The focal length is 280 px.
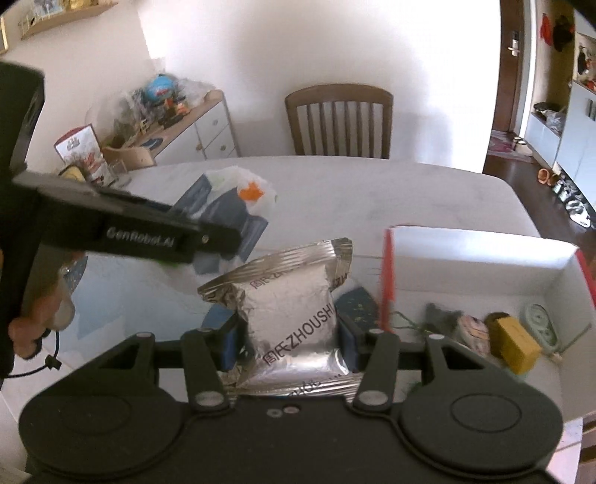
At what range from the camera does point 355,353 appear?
0.315ft

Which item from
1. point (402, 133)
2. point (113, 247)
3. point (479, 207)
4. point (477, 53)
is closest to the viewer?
point (113, 247)

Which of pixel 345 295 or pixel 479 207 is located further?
pixel 479 207

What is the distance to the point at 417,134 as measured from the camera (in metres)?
1.126

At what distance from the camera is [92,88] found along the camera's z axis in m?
0.751

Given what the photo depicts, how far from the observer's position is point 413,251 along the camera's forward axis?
0.976 ft

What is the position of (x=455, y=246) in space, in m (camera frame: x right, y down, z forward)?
(0.186, -0.009, 0.280)

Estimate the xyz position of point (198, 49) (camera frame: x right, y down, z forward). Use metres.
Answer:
(-0.443, -0.965, 0.987)

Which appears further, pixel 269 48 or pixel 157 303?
pixel 269 48

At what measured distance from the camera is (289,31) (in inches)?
34.85

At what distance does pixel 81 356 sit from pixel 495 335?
0.611 meters

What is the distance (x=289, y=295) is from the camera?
0.408ft

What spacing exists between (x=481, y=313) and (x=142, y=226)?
1.255 ft

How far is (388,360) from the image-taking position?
0.074 metres

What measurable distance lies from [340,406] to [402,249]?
27.3 centimetres

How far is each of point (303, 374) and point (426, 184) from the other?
0.512 m

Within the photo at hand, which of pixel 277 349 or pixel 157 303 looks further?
pixel 157 303

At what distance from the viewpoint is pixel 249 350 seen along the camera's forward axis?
0.114m

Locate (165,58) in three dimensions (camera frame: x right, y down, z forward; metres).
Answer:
(-0.636, -0.982, 1.023)

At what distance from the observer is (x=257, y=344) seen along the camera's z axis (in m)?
0.115

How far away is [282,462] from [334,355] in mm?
80

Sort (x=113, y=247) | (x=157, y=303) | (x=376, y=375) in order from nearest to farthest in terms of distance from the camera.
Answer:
(x=376, y=375) < (x=113, y=247) < (x=157, y=303)

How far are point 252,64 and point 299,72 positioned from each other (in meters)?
0.219
